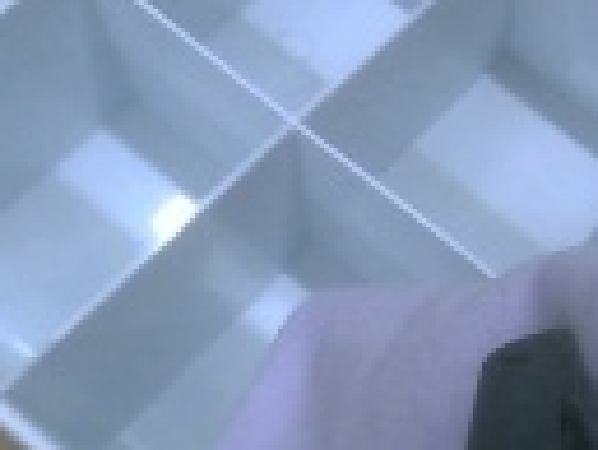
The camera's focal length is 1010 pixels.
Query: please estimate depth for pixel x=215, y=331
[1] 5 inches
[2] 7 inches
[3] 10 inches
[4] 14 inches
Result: 3
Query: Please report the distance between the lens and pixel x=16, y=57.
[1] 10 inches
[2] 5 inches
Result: 1
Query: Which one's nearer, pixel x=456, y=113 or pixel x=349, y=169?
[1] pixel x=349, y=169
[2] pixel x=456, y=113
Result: 1
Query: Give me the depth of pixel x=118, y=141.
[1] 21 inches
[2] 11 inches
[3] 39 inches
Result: 2
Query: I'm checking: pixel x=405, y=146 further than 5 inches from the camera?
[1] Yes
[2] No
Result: 1
